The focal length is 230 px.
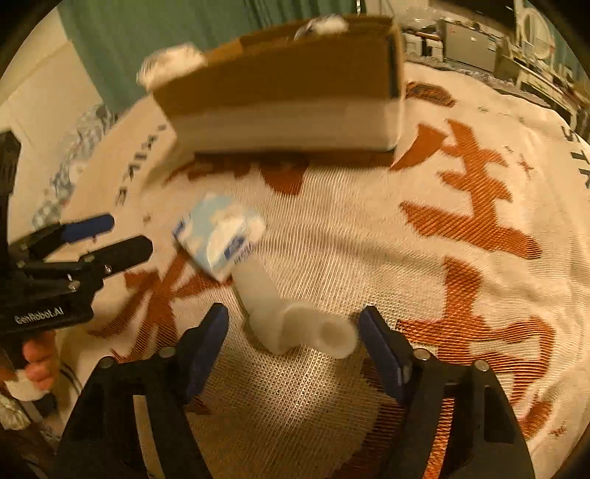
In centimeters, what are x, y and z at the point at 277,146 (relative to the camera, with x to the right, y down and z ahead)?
(-1.3, -8.2, 17.1)

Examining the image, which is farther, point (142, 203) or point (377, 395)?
point (142, 203)

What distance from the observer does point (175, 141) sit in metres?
0.281

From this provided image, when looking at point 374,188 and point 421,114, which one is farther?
point 421,114

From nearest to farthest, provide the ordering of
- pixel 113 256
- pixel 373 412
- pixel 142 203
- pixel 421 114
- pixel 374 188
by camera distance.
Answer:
pixel 373 412, pixel 113 256, pixel 374 188, pixel 421 114, pixel 142 203

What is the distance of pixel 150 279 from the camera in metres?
0.171

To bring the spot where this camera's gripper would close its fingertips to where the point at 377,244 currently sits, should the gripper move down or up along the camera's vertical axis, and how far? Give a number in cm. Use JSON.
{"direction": "up", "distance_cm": 3.9}

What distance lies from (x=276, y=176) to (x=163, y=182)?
0.515ft

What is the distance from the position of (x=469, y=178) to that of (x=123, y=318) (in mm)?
329

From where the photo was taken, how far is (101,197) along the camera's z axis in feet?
0.954

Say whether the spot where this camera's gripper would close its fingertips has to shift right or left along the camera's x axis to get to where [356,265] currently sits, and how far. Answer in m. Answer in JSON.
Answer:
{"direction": "right", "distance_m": 0.036}

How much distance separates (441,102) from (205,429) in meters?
0.381

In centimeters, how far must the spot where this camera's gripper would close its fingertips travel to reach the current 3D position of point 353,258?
4.6

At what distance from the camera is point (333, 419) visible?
83mm

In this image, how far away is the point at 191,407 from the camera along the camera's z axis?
0.097 m

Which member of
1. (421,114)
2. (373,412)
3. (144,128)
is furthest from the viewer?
(144,128)

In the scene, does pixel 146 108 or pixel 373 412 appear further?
pixel 146 108

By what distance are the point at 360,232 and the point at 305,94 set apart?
0.098m

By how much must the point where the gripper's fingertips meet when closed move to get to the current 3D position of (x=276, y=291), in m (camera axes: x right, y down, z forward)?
(-0.012, -0.010, 0.004)

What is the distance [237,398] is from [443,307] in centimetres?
12.5

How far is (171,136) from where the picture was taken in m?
0.294

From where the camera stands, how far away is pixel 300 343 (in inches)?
4.22

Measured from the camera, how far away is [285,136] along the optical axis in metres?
0.159

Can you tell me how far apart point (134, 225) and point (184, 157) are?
0.347 feet

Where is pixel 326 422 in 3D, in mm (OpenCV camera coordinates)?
(15, 82, 83)

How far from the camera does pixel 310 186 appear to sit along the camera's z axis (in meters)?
0.169

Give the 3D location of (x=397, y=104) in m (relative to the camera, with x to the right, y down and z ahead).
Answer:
(0.066, -0.092, 0.114)
